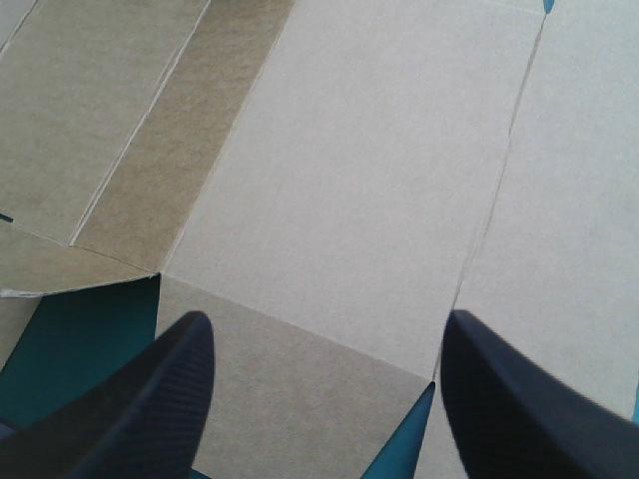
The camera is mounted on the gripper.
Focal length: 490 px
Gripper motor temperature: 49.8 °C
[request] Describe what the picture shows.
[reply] A flattened or unfolded cardboard box with creased panels lies on a teal surface, with two dark, blurry gripper fingers at the bottom of the view.
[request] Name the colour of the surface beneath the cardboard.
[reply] Teal.
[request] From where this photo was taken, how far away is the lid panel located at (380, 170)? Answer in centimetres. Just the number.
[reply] 34.3
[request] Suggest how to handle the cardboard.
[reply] Grip a free edge gently, without crushing it.
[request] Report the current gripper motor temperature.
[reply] The gripper motor temperature is 49.8 °C.
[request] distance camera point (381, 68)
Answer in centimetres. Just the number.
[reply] 37.5
